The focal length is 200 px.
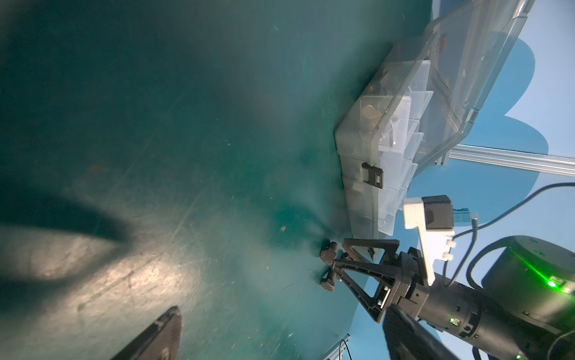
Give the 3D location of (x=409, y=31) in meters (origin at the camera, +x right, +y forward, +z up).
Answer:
(0.186, 0.301, 0.216)

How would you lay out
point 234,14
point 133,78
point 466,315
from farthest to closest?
point 466,315
point 234,14
point 133,78

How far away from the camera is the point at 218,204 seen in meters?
0.13

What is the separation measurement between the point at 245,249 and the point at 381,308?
169 mm

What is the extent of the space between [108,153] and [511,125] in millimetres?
795

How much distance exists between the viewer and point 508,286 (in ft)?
0.64

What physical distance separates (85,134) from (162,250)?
64mm

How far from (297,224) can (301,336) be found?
0.727 feet

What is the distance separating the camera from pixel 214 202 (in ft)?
0.43

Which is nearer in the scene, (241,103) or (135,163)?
(135,163)

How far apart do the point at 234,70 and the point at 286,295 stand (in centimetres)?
23.0

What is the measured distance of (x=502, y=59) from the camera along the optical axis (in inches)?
13.84

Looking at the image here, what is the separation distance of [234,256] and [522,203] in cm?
82.0

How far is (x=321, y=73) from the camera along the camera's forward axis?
17.5 centimetres

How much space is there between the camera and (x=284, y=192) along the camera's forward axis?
0.18 m

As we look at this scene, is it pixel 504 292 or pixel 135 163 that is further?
pixel 504 292

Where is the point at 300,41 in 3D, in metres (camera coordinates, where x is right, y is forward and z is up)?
(0.012, 0.146, 0.098)

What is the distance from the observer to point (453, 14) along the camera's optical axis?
0.826ft

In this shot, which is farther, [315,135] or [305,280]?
[305,280]

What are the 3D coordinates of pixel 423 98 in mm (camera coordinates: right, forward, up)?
(177, 256, 105)

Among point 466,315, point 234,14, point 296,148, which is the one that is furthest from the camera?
point 466,315

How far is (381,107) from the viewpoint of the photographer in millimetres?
208

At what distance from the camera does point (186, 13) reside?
0.297 ft
